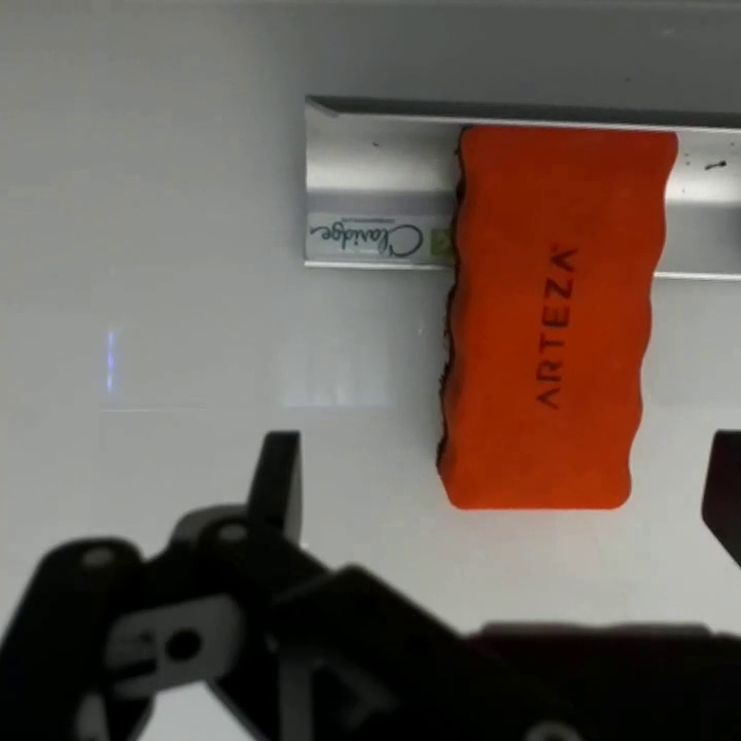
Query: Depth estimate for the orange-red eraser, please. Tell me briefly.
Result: Approximately 205 millimetres.
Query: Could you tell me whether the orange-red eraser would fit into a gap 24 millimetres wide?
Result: No.
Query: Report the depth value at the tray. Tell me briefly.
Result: Close to 236 millimetres.
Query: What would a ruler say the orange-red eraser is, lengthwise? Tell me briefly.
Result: Around 106 millimetres, longest side.
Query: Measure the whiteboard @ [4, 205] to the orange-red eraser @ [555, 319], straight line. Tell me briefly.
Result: Somewhere around 186 millimetres.
